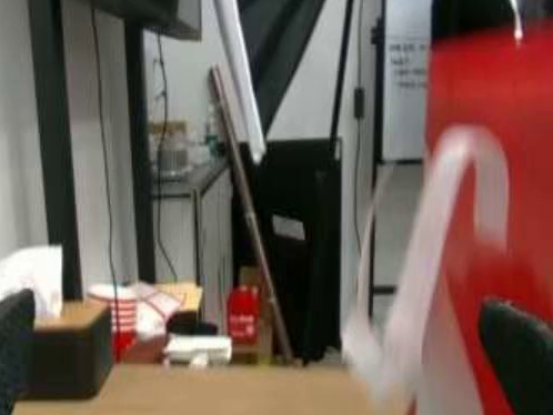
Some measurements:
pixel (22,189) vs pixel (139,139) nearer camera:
pixel (22,189)
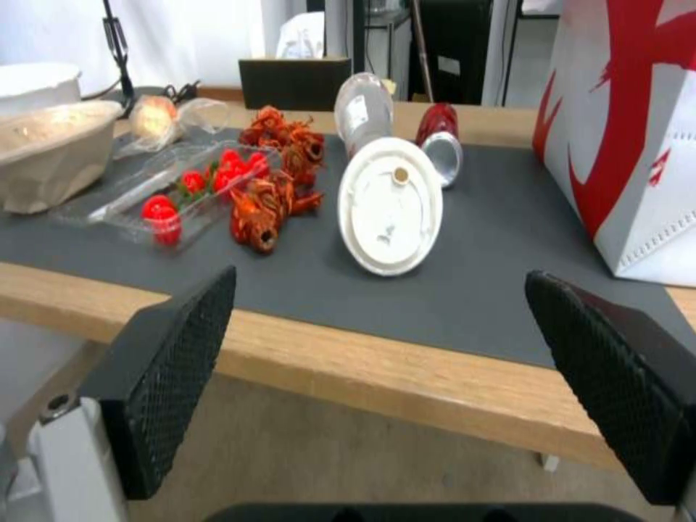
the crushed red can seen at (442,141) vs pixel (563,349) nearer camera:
pixel (563,349)
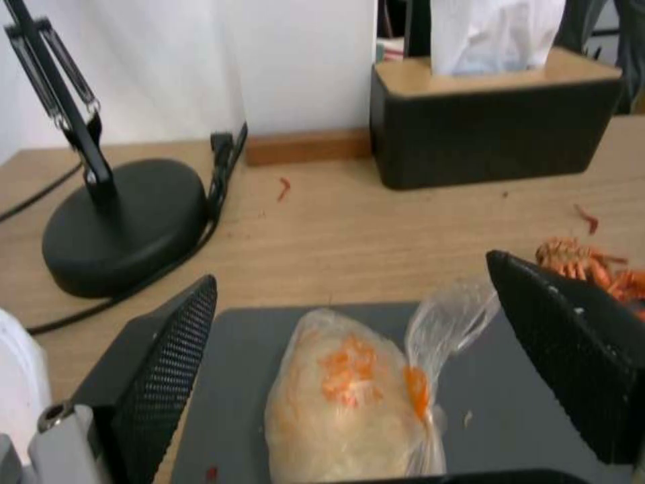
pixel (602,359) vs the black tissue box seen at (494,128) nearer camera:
pixel (602,359)
